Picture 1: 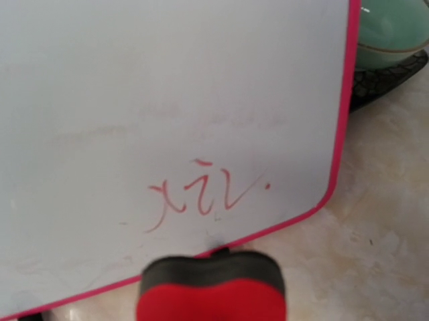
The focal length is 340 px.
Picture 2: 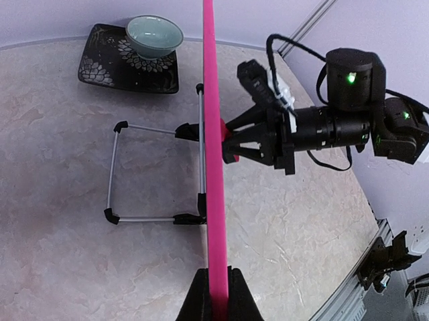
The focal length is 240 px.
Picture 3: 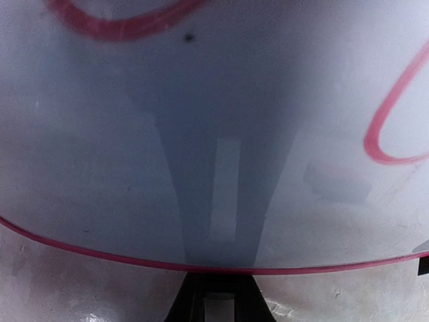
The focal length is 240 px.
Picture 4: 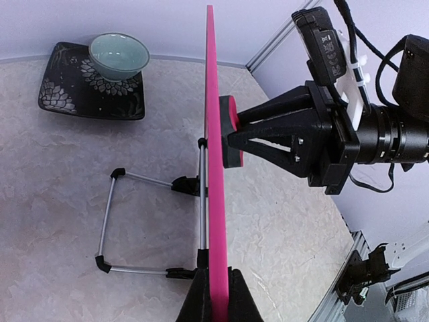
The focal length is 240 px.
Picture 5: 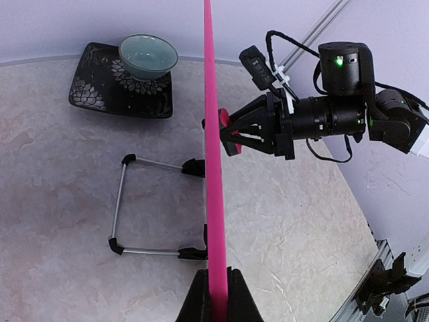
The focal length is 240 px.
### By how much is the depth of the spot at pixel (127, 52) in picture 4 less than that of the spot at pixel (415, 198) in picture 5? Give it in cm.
12.4 cm.

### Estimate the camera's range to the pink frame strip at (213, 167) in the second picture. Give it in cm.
Approx. 9.2 cm.

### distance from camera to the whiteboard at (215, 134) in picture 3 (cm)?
Approx. 7.6 cm.

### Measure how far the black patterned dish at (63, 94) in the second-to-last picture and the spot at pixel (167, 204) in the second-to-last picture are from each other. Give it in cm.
Approx. 26.4 cm.

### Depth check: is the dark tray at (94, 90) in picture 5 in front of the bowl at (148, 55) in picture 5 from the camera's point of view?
Yes.

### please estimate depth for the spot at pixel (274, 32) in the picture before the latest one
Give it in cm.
Approx. 73.6 cm.

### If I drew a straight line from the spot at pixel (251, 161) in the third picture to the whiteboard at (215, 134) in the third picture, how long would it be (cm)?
Approx. 1.5 cm.

